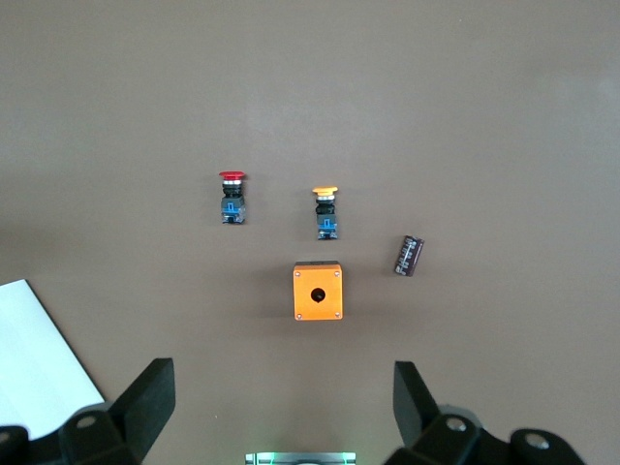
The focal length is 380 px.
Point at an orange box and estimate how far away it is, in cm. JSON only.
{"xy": [317, 280], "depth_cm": 55.6}
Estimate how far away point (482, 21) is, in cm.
55.8
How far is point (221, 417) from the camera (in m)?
0.66
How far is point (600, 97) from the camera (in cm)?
57.3
